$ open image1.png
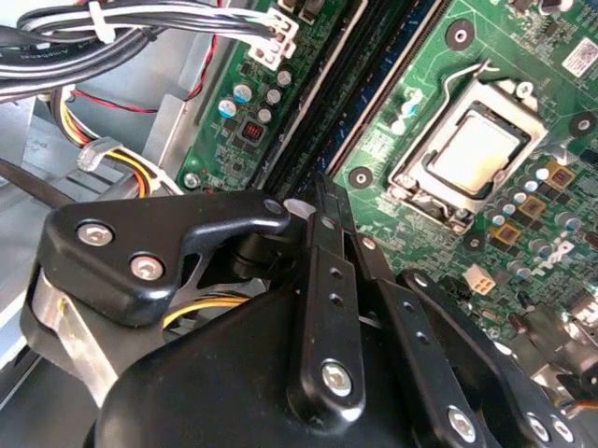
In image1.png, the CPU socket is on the right.
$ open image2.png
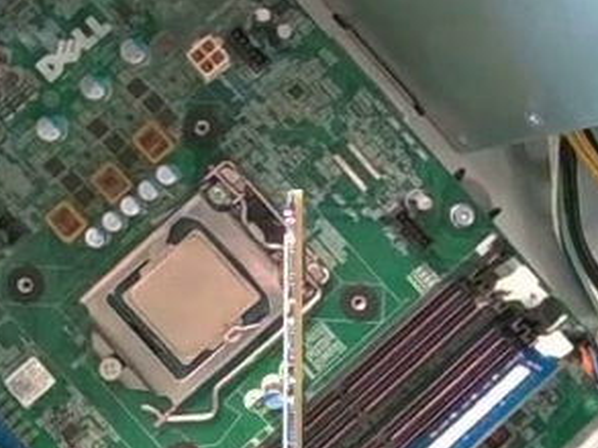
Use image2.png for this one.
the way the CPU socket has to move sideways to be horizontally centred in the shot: right.
